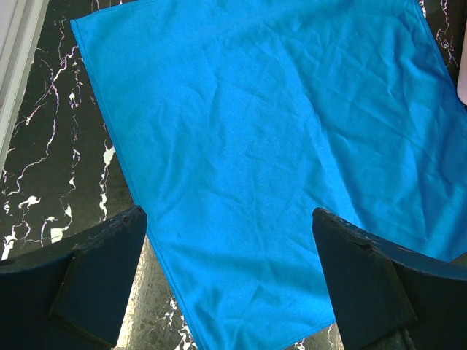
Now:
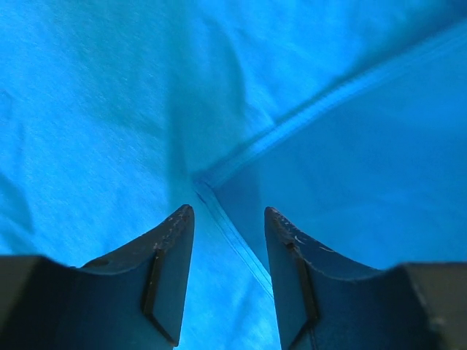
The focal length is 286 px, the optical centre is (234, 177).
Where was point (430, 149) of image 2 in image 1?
[396, 153]
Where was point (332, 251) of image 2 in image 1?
on the gripper
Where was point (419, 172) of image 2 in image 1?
[393, 162]
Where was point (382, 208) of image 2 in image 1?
[377, 176]
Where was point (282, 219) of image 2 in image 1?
on the gripper
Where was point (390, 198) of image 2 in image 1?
[381, 172]
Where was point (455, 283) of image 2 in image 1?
on the gripper
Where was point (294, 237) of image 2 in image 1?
on the gripper
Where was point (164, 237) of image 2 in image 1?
on the gripper
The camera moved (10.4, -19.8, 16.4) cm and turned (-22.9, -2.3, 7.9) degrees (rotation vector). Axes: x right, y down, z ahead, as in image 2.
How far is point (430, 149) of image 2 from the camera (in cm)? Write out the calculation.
Match in image 1: (396, 153)
Lens distortion: small
Without the rotation = (396, 153) rotated by (22.9, 2.3, -7.9) degrees = (422, -4)
Shift in y = -4 - 149 = -153 px
Pixels from centre = -4 - 177 = -181 px
Depth = (focal length * move down - pixels from centre * move ahead) / shift = (286 * (-19.8) - (-181) * 16.4) / (-153) = (-5662.8 - (-2968.4)) / (-153) = -2694.4 / (-153) = 17.6 cm
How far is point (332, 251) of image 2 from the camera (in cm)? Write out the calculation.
Match in image 1: it moves with the camera, so can't triangulate
Depth ~ 9.1 cm
